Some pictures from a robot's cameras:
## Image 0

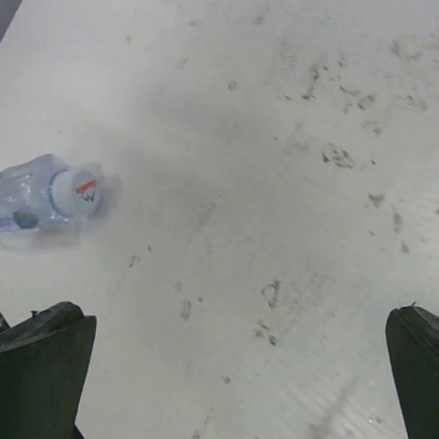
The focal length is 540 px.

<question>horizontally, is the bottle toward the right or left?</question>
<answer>left</answer>
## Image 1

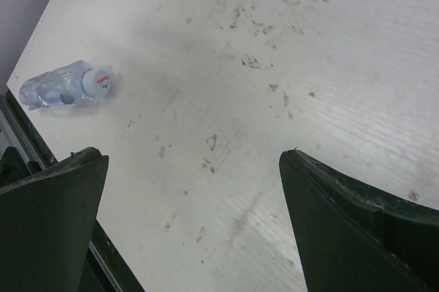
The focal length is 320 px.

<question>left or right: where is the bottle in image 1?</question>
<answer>left</answer>
